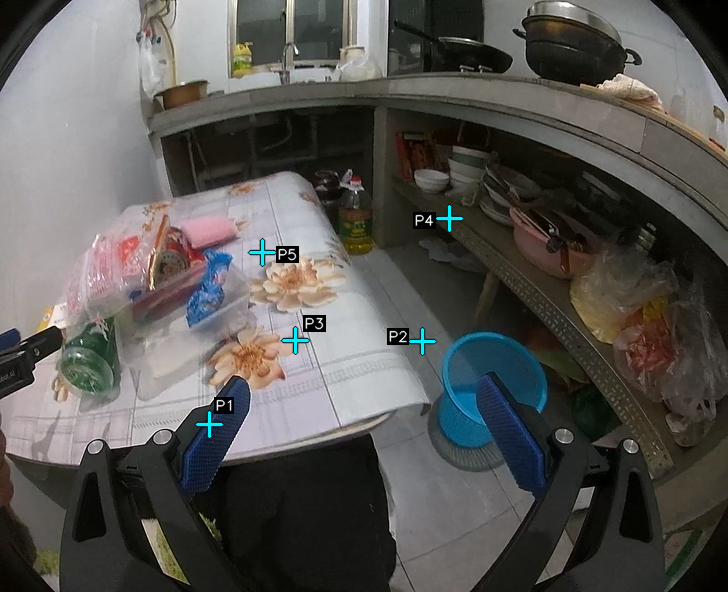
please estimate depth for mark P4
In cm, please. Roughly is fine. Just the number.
79
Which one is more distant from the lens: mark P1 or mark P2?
mark P2
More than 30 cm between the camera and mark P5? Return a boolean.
true
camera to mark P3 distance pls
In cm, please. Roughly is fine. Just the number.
27
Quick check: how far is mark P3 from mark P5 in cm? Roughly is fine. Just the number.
20
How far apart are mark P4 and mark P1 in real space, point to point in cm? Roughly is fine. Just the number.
84
